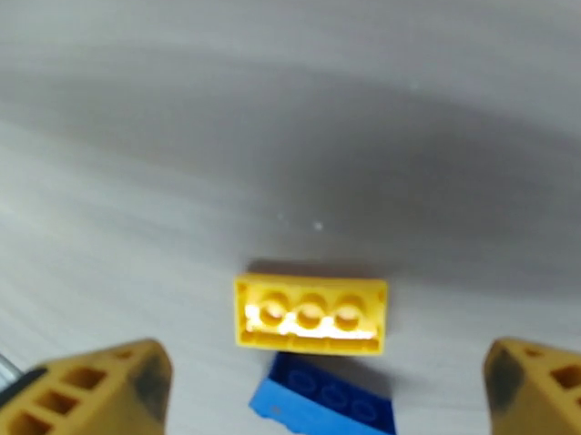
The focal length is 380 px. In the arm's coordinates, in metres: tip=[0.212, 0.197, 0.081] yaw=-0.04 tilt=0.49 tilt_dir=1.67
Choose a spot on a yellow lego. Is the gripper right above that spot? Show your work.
Yellow lego: at (285, 312)
Where the gripper would land: (349, 301)
Offset right in the picture ≈ -0.026 m
Offset up in the picture ≈ -0.005 m
Picture right, in the arm's axes = (cos(yaw), sin(yaw)) = (cos(-0.04), sin(-0.04)) = (0.999, -0.040)
Picture up, in the arm's axes = (-sin(yaw), cos(yaw)) = (0.040, 0.999)
Move = offset right × picture right + offset up × picture up = -0.026 × (0.999, -0.040) + (-0.005) × (0.040, 0.999) = (-0.026, -0.004) m
New position = tip + move = (0.212, 0.197) + (-0.026, -0.004) = (0.186, 0.193) m
Distance to move = √((-0.026)² + (-0.004)²) = 0.026 m
Lined up (within 0.02 m)? 0.026 ≥ 0.02, so no
